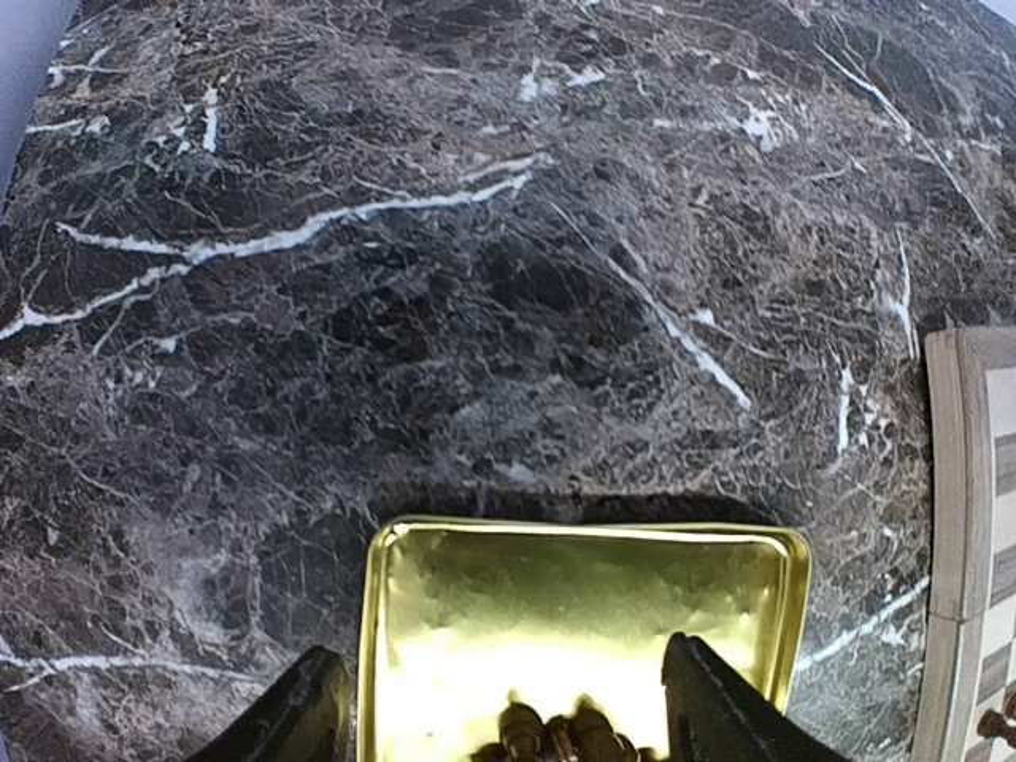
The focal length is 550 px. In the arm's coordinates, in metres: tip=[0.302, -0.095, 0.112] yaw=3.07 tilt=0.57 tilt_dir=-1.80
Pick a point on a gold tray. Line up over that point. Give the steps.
Gold tray: at (484, 611)
Spot straight below the gripper: (478, 570)
Error right in the image ~ 0.002 m
Error up in the image ~ -0.017 m
Image right, in the arm's axes = (cos(yaw), sin(yaw)) = (cos(3.07), sin(3.07)) = (-0.997, 0.072)
Image up, in the arm's axes = (-sin(yaw), cos(yaw)) = (-0.072, -0.997)
Move = error right * image right + error up * image up = 0.002 * (-0.997, 0.072) + (-0.017) * (-0.072, -0.997) = (-0.001, 0.017) m
Goal = tip + move = (0.302, -0.095) + (-0.001, 0.017) = (0.301, -0.078) m
Distance to move = sqrt((-0.001)**2 + 0.017**2) = 0.017 m
Already lined up (within 0.02 m)? 0.017 < 0.02, so yes
